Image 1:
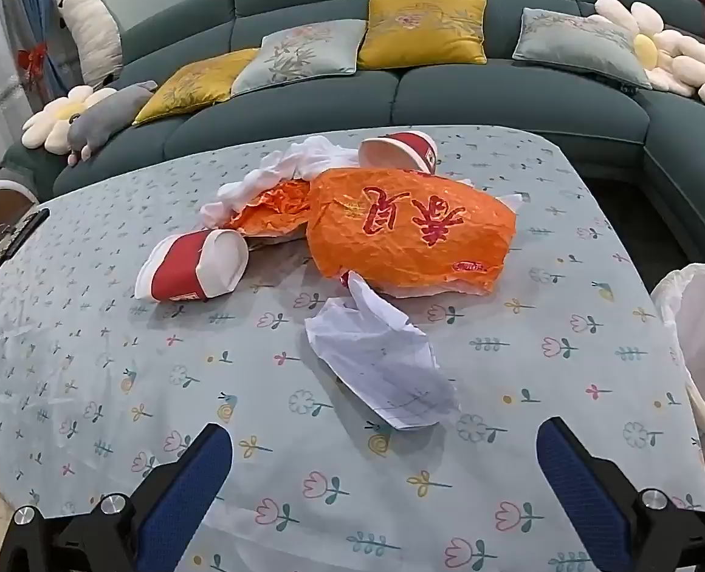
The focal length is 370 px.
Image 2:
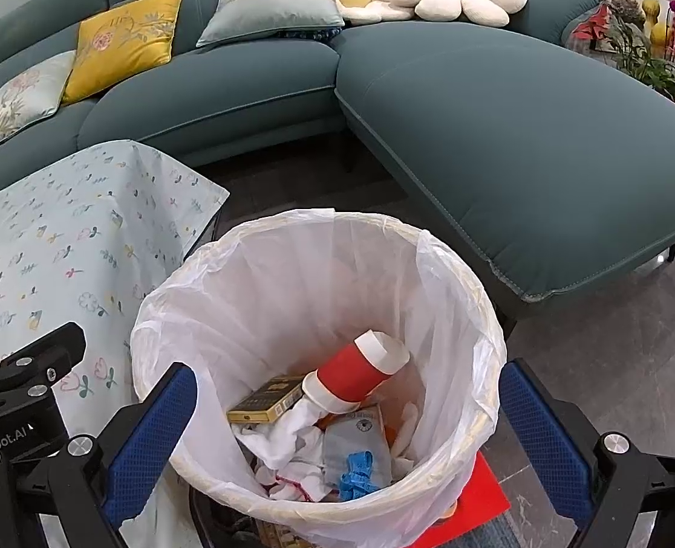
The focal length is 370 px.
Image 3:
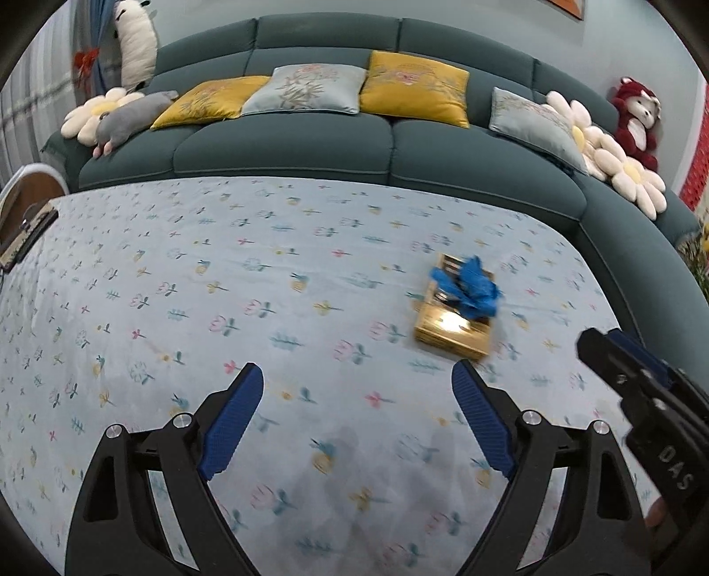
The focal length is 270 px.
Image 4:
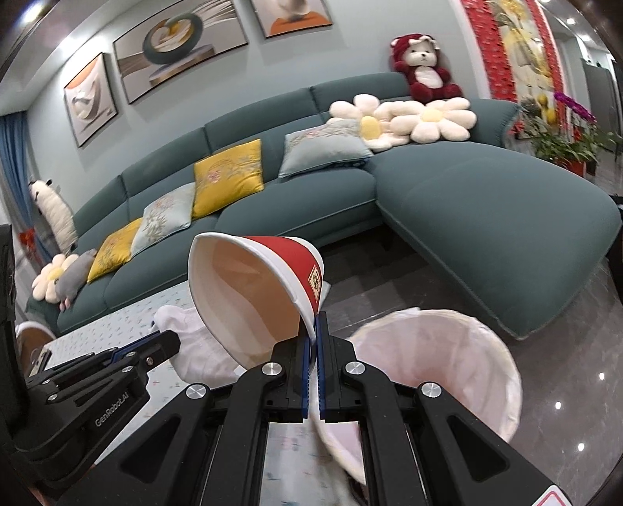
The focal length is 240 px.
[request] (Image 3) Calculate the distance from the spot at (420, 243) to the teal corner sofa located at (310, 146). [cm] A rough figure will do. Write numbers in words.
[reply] fifty-five centimetres
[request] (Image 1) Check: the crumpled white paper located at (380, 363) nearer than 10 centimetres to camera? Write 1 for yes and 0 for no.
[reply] 0
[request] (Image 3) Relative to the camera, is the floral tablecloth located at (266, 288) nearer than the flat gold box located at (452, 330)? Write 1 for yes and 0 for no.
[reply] 0
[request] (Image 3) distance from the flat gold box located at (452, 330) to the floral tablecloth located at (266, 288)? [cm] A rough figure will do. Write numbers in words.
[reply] fifteen centimetres
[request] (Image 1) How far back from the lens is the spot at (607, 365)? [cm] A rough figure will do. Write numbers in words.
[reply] eighteen centimetres
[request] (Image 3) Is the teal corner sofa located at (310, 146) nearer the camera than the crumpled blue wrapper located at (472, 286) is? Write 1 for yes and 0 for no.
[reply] 0
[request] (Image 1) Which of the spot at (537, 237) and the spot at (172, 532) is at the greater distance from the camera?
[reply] the spot at (537, 237)
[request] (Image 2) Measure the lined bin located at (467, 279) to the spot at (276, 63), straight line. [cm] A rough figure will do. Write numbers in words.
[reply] seventy-nine centimetres
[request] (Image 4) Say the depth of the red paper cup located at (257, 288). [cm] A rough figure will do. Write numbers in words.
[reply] thirteen centimetres
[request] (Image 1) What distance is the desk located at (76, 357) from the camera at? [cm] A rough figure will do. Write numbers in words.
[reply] twenty-seven centimetres
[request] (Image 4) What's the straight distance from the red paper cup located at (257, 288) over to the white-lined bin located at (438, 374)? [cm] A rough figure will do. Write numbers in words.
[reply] thirty-seven centimetres
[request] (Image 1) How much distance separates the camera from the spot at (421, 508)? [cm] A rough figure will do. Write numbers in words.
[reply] fifteen centimetres
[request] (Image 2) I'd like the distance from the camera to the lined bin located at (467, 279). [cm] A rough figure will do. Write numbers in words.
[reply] twenty-six centimetres
